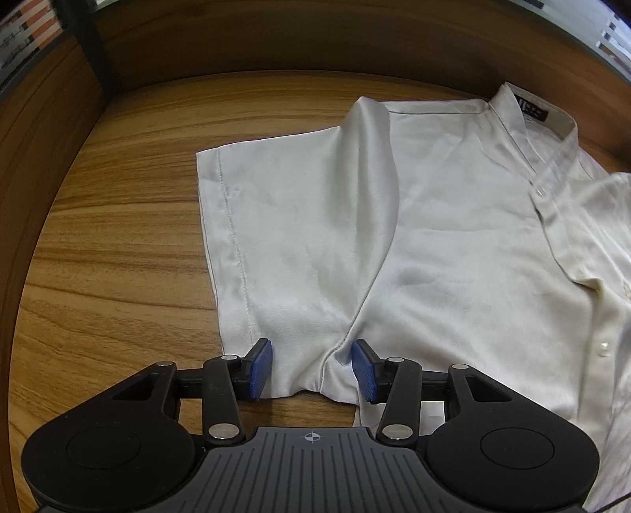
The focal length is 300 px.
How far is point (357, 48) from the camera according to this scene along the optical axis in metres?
0.236

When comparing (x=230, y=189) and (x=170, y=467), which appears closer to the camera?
(x=170, y=467)

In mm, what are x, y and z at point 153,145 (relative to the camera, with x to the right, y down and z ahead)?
(-152, -122, 233)

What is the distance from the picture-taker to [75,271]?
18.8 cm

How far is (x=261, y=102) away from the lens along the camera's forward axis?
0.248m

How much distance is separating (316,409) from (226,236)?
0.409 ft

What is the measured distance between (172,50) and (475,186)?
1.118ft

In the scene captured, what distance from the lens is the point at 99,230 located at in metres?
0.201

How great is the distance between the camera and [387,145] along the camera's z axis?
216 mm

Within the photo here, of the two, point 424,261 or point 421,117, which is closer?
point 424,261

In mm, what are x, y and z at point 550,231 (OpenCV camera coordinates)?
(207, -38, 195)

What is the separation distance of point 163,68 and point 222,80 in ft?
0.271

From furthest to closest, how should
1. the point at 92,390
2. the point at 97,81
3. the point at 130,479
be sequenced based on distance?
the point at 97,81 > the point at 92,390 > the point at 130,479

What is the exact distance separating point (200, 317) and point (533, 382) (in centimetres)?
23.2

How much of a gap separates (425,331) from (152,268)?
18.7 cm

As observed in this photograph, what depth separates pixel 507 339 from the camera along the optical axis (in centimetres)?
16.6

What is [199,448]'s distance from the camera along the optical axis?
56 millimetres

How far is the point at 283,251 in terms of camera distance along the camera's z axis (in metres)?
0.190

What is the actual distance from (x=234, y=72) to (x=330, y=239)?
9.53 inches

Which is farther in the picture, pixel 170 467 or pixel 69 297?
pixel 69 297

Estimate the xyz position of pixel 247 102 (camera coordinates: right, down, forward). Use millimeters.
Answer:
(-64, -167, 249)

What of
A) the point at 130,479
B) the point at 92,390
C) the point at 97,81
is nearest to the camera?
the point at 130,479

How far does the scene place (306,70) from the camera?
0.268 m
